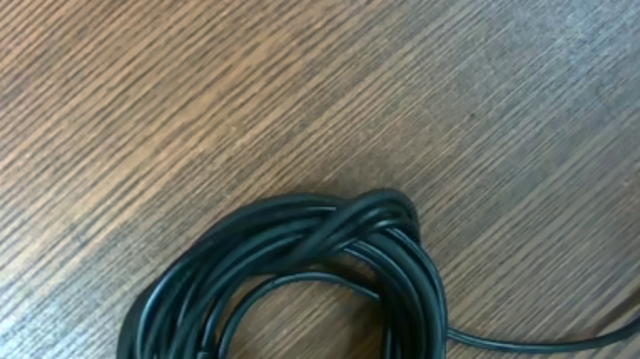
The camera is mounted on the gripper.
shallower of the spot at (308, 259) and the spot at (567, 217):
spot at (308, 259)
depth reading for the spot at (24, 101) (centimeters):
16.7
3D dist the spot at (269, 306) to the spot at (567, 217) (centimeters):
10.4
